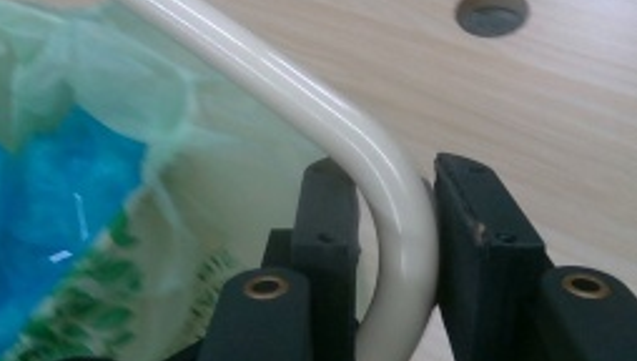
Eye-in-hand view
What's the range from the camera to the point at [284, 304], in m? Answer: Approximately 0.07 m
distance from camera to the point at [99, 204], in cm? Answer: Approximately 22 cm
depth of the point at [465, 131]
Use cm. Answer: Approximately 32 cm
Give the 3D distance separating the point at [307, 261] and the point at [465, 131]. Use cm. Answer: Approximately 27 cm
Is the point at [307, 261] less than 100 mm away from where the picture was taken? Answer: Yes
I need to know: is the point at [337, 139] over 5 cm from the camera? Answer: Yes
